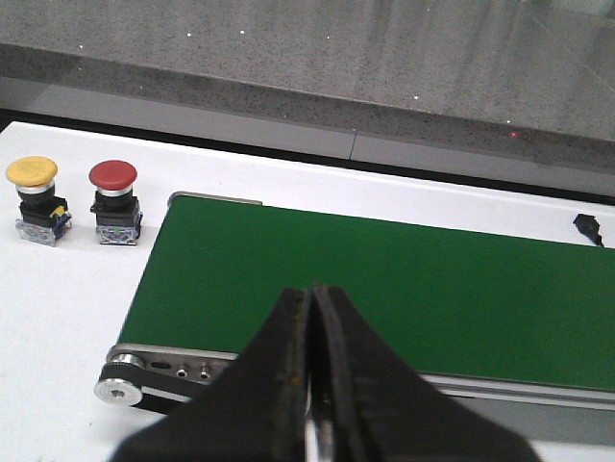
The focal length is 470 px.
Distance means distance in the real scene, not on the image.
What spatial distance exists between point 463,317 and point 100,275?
30.6 centimetres

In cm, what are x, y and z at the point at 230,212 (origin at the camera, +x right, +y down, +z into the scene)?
(-6.7, 0.2, 40.2)

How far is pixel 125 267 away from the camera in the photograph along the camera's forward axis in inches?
16.93

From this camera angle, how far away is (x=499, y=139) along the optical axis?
57.0cm

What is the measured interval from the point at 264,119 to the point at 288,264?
25.4 centimetres

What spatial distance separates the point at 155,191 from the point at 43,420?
25.5cm

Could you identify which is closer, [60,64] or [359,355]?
[359,355]

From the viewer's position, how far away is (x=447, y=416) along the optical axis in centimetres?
6.4

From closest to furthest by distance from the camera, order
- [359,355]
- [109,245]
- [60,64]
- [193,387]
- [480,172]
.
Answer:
[359,355]
[193,387]
[109,245]
[60,64]
[480,172]

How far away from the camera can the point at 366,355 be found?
83 mm

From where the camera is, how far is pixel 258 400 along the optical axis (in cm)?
6.7

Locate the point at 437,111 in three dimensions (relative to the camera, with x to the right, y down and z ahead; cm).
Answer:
(15.1, -11.5, 55.4)

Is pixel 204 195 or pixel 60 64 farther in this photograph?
pixel 60 64

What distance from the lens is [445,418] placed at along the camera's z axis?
0.063 meters

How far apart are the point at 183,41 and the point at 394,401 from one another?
0.603 meters

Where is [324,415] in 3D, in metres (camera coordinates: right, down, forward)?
(0.003, 0.044, 0.101)

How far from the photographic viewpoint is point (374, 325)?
1.103 ft

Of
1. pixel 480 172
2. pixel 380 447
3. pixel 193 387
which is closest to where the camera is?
pixel 380 447

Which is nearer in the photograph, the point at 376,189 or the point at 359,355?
the point at 359,355

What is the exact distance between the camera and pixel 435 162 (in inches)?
23.54

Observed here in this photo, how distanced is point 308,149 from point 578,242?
336 millimetres

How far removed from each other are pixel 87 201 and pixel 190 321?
24.6cm

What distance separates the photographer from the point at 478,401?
1.232ft
